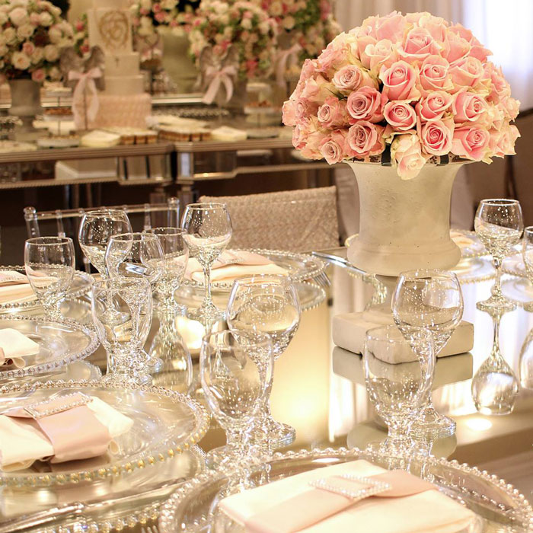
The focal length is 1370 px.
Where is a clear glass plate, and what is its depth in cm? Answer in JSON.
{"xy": [283, 260], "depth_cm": 297.7}
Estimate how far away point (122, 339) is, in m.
2.212
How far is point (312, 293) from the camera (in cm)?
274.4
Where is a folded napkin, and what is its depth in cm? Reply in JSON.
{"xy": [234, 266], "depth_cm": 278.3}
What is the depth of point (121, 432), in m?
1.970
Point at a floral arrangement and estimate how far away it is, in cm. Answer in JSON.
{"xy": [402, 96], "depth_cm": 221.8}
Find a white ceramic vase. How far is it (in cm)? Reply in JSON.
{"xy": [403, 219], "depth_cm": 237.7}
